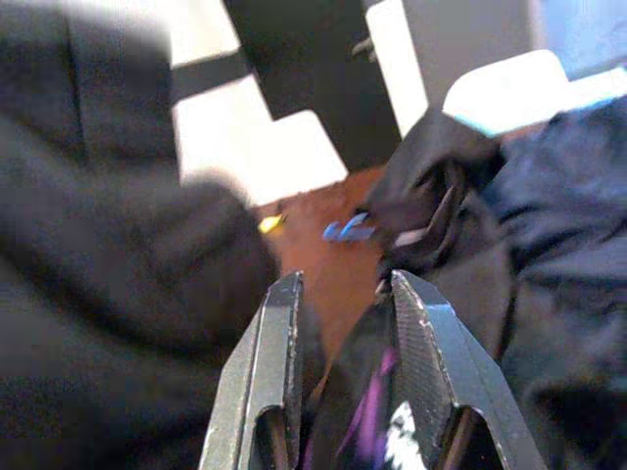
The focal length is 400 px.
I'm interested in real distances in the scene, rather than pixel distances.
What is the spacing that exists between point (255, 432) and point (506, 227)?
19.8cm

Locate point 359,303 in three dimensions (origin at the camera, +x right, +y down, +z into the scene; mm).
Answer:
(42, 66, 368)

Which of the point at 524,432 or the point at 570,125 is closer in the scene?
the point at 524,432

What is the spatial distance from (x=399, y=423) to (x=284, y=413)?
156 mm

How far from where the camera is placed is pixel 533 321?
177mm

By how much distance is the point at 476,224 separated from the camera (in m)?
0.236

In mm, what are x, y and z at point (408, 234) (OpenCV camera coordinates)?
(59, 2, 251)

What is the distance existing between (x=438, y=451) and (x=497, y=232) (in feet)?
0.562

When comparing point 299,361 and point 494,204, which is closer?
point 299,361

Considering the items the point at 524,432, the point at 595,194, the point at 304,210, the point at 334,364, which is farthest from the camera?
the point at 304,210

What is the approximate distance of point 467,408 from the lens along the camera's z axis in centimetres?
6.7

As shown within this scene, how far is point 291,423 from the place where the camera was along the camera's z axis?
7.1cm

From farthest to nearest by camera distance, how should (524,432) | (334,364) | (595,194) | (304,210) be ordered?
1. (304,210)
2. (334,364)
3. (595,194)
4. (524,432)

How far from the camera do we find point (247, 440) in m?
0.063

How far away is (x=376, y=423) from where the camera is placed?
0.211 meters

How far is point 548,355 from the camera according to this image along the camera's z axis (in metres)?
0.159

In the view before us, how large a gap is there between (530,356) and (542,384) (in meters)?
0.015

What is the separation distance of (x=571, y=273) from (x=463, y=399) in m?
0.154

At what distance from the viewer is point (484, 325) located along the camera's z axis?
0.181 m

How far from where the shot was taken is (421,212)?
25.4cm

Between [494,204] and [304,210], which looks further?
[304,210]

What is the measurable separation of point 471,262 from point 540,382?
0.258 ft

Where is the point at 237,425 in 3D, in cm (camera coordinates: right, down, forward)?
(-1.2, 3.2, 6.5)
